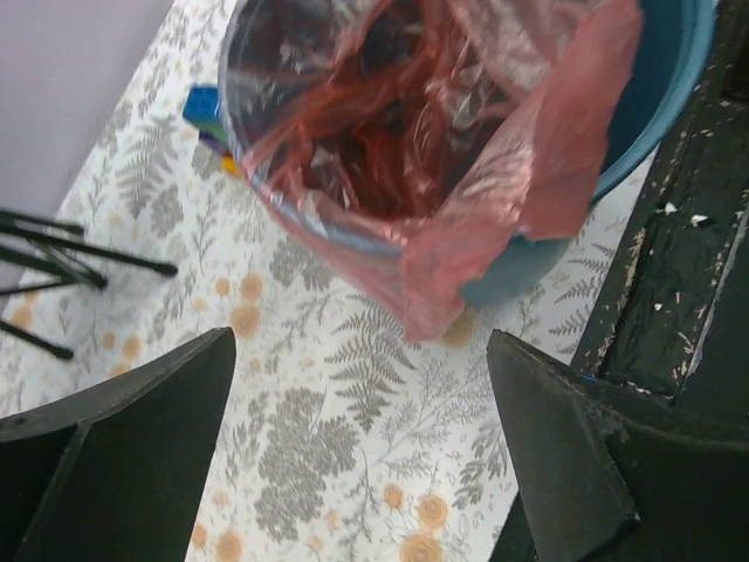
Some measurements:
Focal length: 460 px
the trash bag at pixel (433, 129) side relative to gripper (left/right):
right
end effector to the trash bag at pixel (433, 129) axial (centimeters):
18.0
